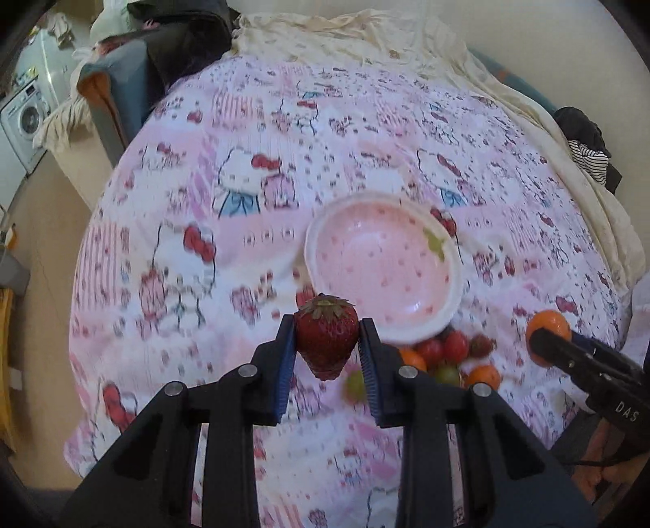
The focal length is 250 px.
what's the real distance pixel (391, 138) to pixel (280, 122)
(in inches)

Roughly 8.2 inches

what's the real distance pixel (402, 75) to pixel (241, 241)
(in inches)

Roughly 33.0 inches

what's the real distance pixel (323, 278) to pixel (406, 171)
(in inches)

Roughly 9.1 inches

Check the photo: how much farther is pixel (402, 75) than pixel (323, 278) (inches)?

Roughly 16.4 inches

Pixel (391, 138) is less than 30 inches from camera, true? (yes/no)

Yes

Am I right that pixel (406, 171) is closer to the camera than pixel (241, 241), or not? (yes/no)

No

